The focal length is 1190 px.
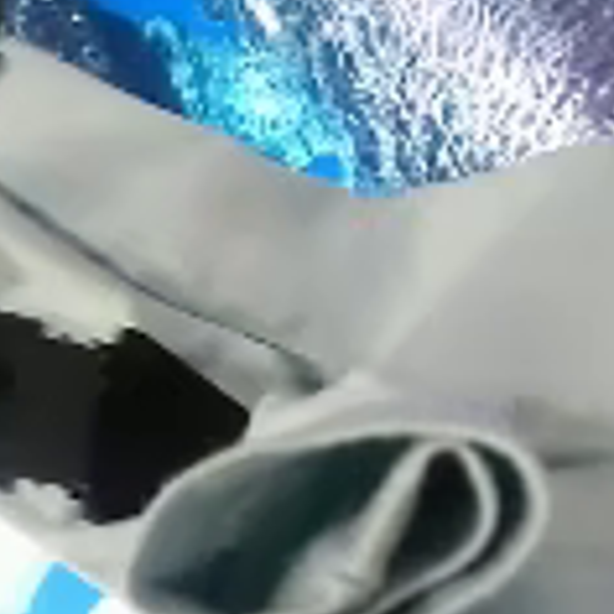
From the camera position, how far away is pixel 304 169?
1.662ft

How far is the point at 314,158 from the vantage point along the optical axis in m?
0.51

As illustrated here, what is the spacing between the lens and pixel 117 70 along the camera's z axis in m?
0.55

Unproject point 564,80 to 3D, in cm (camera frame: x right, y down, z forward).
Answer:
(9.9, -8.8, 48.4)

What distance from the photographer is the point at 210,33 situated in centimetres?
53.8

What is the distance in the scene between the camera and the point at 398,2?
515 mm

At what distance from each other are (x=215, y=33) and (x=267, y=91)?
0.131 ft

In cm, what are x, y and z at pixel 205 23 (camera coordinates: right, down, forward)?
(-4.6, -12.6, 54.0)

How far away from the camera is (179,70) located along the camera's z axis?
1.762ft

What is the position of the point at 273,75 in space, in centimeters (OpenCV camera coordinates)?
(-1.5, -10.0, 52.3)

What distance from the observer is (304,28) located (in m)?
0.52

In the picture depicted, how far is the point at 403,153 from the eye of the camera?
495 mm

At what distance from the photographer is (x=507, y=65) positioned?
493 mm
